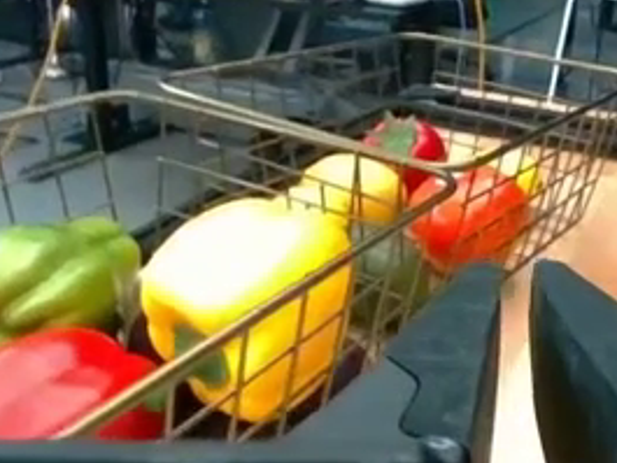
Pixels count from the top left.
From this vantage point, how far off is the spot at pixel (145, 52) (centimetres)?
about 286.3 cm
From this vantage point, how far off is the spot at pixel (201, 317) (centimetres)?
about 28.6 cm
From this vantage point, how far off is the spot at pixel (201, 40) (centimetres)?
about 277.4 cm
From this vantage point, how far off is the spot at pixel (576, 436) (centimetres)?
about 7.5 cm
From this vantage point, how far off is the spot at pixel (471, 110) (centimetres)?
about 82.7 cm
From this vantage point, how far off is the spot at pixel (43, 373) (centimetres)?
about 28.0 cm
